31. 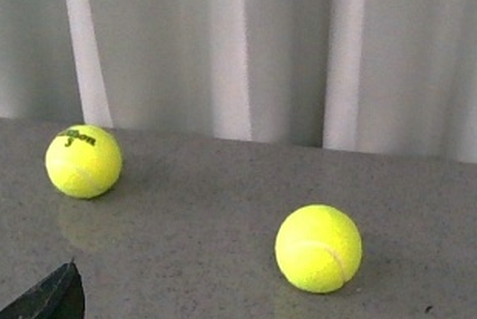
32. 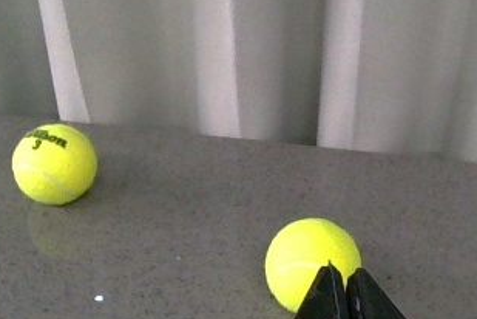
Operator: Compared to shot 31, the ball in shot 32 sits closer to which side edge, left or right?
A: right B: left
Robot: B
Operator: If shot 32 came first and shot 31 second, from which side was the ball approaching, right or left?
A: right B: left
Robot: B
